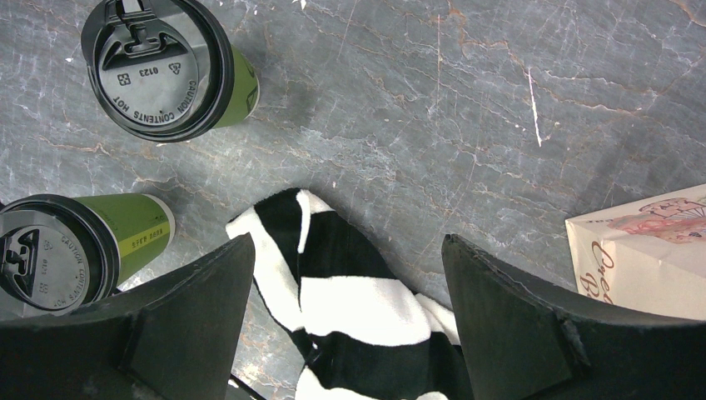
- remaining gripper advance to the striped cloth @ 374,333 (millimeters): 24
- lateral correction for the striped cloth (millimeters; positive means right): 21
- fingertip plane to the paper bag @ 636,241 (millimeters): 55
- the paper bag lateral offset from jaws (millimeters; use signs: + is right): 201
- left/right shift for the lid @ 157,53 (millimeters; count right as positive): -111
